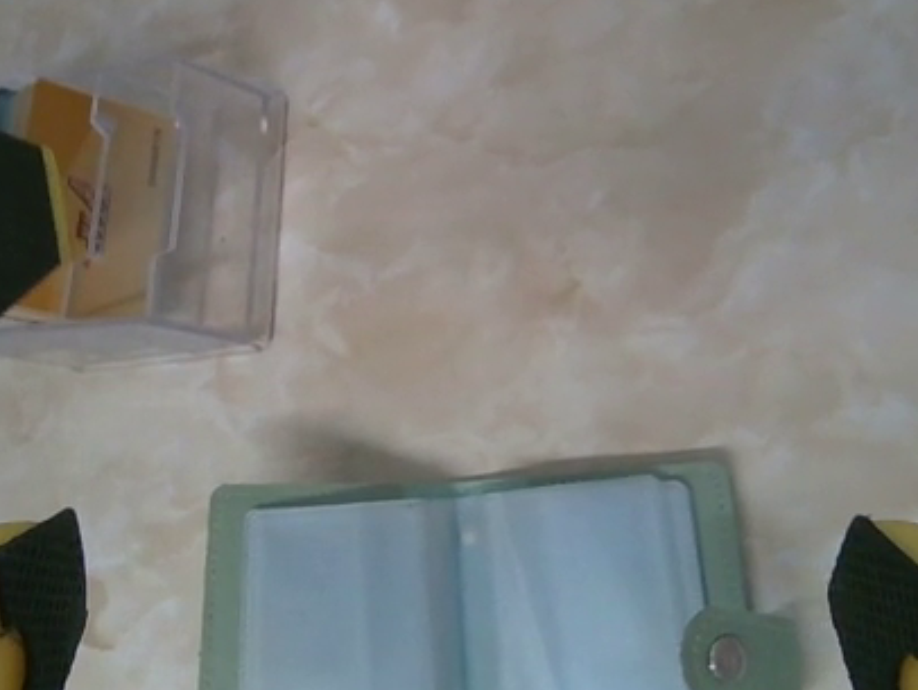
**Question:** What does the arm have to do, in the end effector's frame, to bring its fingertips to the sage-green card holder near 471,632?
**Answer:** right: 0.007 m, then down: 0.144 m, then forward: 0.112 m

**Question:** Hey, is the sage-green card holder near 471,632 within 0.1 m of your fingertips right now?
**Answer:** no

